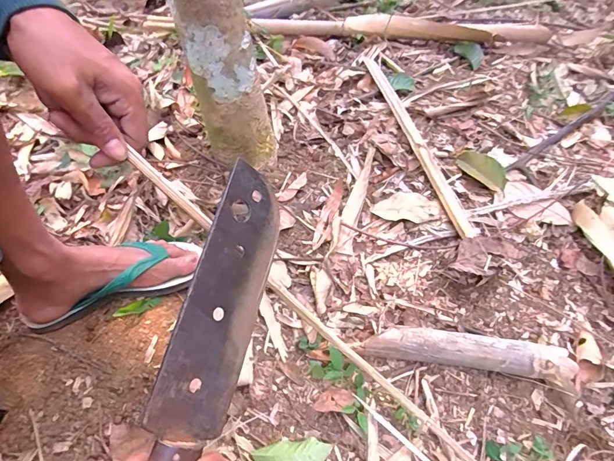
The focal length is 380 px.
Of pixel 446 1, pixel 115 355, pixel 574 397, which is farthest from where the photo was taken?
pixel 446 1

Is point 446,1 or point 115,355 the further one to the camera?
point 446,1

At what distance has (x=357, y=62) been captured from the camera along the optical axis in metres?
0.881

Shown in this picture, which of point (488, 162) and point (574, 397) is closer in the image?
point (574, 397)

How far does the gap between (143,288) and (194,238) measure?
0.118 meters

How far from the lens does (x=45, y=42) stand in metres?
0.262

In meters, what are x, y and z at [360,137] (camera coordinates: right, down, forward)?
(0.102, -0.179, 0.728)

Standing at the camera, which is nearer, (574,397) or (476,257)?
(574,397)

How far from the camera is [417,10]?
103.8 cm

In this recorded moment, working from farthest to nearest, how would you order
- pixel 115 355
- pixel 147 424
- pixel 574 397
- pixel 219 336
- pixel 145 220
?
pixel 145 220 → pixel 115 355 → pixel 574 397 → pixel 219 336 → pixel 147 424

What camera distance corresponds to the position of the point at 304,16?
1037mm

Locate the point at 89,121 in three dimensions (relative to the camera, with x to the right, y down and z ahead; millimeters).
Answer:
(-165, -82, 288)

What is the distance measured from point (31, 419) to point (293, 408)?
30.2 cm

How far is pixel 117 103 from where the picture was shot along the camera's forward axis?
299mm

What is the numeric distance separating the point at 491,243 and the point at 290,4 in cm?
90.2

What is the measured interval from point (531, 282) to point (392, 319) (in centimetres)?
20.8

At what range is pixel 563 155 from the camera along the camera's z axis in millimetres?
665

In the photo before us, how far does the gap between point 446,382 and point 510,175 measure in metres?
0.382

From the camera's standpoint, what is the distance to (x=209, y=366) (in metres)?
0.286

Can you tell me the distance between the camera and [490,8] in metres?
0.989

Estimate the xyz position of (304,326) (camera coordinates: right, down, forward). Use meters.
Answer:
(-0.003, 0.127, 0.504)

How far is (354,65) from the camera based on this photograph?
34.68 inches

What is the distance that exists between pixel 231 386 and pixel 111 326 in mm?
281
